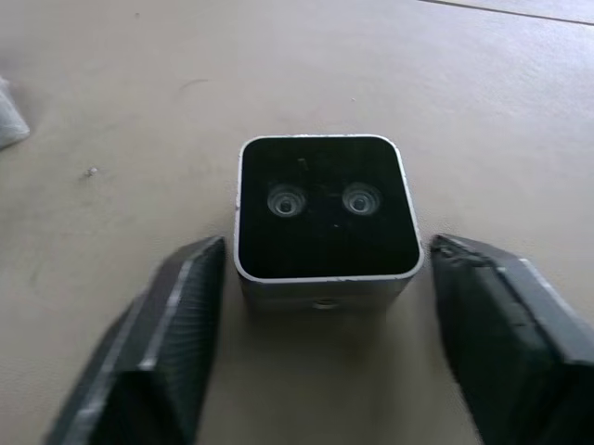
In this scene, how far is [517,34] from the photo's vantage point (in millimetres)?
169

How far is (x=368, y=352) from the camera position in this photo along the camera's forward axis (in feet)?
0.302

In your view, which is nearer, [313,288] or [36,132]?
[313,288]

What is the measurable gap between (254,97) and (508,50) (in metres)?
0.117

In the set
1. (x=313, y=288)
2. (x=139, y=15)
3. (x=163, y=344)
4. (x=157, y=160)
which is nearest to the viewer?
(x=163, y=344)

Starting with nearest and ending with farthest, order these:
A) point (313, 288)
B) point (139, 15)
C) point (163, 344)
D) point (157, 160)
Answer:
point (163, 344) < point (313, 288) < point (157, 160) < point (139, 15)

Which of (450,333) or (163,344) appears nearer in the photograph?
(163,344)

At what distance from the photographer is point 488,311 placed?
0.068 m

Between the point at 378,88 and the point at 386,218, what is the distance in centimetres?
7.7

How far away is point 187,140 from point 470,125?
4.09 inches

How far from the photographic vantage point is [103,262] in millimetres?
105

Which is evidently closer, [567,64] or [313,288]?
[313,288]

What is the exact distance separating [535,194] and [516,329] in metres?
0.076

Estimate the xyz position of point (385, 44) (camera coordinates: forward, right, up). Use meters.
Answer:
(0.162, 0.042, 0.079)

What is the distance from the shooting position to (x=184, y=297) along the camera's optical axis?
0.070 m

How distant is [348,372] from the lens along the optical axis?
0.089 m

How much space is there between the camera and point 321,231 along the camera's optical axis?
8.9cm

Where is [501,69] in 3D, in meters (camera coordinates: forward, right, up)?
(0.155, 0.089, 0.065)

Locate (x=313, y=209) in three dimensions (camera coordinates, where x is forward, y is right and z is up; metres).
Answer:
(0.093, 0.005, 0.003)

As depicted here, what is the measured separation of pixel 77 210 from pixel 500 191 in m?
0.136

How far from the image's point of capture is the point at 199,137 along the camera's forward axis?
13.1 centimetres

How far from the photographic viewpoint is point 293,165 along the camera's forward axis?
0.098m
